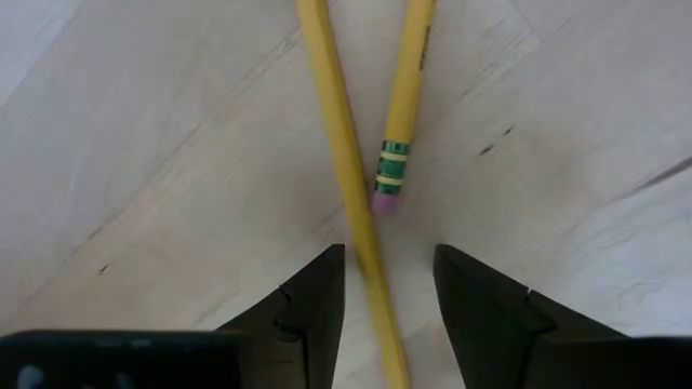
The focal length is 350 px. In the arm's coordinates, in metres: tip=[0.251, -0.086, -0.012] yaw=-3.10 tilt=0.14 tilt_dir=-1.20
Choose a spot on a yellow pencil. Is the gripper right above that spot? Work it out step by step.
Yellow pencil: pixel (395, 118)
Spot straight below the gripper: (381, 258)
Offset right in the picture ≈ 0.003 m
Offset up in the picture ≈ 0.043 m
Picture right, in the arm's axes = (cos(yaw), sin(yaw)) = (cos(-3.10), sin(-3.10)) = (-0.999, -0.042)
Picture up, in the arm's axes = (-sin(yaw), cos(yaw)) = (0.042, -0.999)
Move = offset right * picture right + offset up * picture up = 0.003 * (-0.999, -0.042) + 0.043 * (0.042, -0.999) = (-0.001, -0.043) m
Goal = tip + move = (0.251, -0.086) + (-0.001, -0.043) = (0.250, -0.129) m
Length of the move = sqrt((-0.001)^2 + (-0.043)^2) = 0.043 m
Lined up (within 0.02 m)? 0.043 >= 0.02, so no
